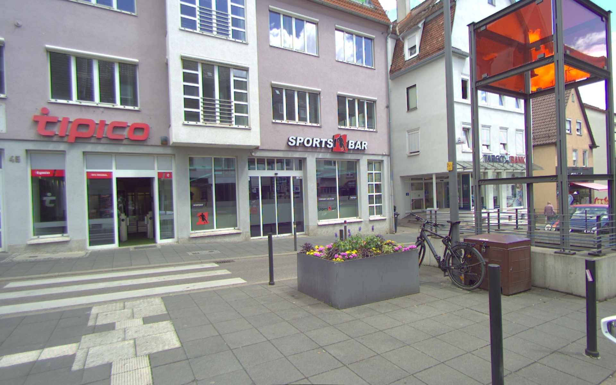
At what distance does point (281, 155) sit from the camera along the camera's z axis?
534 inches

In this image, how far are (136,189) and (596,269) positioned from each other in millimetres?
19699

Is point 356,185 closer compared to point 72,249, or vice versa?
point 72,249

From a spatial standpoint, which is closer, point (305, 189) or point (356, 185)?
point (305, 189)

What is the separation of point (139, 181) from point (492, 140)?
73.4ft

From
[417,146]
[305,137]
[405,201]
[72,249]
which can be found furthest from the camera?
[405,201]

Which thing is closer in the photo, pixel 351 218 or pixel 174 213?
pixel 174 213

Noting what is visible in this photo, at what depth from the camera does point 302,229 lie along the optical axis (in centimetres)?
1403

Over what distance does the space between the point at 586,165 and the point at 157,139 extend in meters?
35.4

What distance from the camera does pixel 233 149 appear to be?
39.8 ft

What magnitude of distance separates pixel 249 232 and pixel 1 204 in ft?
24.1

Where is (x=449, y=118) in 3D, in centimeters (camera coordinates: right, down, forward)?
(244, -128, 553)

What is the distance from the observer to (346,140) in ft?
48.3

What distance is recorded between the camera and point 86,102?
383 inches

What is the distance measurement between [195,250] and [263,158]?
493 centimetres

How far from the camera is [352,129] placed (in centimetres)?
1503

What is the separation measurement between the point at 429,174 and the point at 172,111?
18318 mm

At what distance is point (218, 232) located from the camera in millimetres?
11820

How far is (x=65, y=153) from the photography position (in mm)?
9526

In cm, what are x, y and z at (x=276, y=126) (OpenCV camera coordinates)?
(-140, -270, 1297)

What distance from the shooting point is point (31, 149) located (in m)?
9.28

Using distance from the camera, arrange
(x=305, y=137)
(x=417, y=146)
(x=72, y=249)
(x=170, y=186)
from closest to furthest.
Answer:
(x=72, y=249)
(x=170, y=186)
(x=305, y=137)
(x=417, y=146)

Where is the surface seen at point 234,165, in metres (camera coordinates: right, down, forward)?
(-2.96, -1.09, 12.36)
